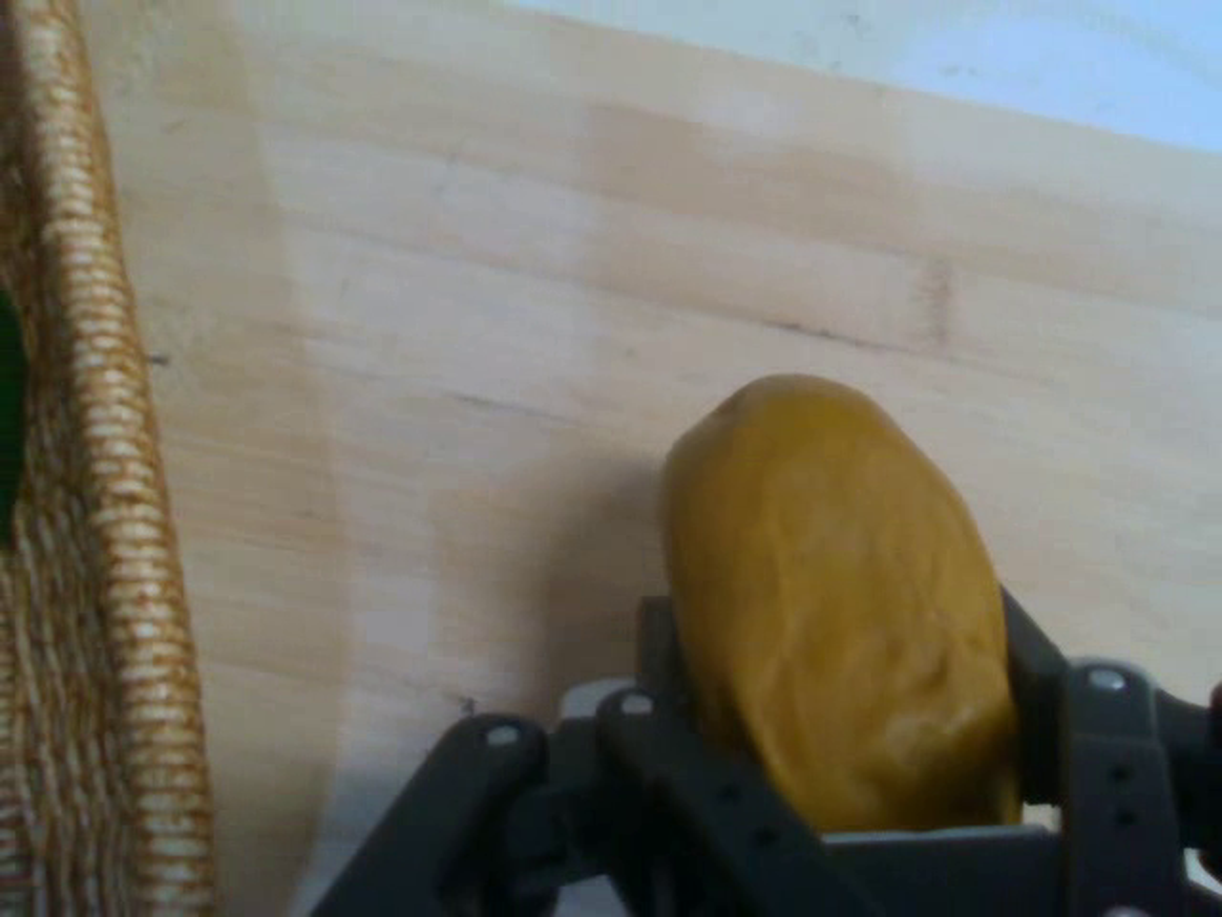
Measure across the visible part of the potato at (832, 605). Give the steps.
Actual span ~ 4.4 cm
Edges: (677, 620), (1000, 589)
Apparent span = sqrt((1000 - 677)**2 + (620 - 589)**2) = 324 px
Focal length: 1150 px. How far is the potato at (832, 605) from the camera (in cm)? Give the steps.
Distance = focal length * actual span / apparent span = 1150 * 4.4 / 324 = 15.6 cm
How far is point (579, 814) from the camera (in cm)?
13.1
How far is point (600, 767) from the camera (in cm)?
13.4
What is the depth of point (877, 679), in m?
0.142
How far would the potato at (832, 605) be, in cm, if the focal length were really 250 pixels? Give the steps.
Distance = focal length * actual span / apparent span = 250 * 4.4 / 324 = 3.4 cm
